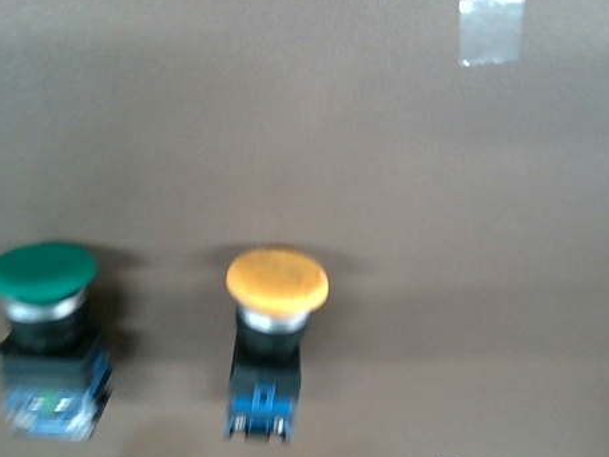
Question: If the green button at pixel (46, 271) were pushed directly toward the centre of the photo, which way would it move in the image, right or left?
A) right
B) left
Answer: A)

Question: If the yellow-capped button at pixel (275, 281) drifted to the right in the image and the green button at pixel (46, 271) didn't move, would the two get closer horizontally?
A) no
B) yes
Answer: A)

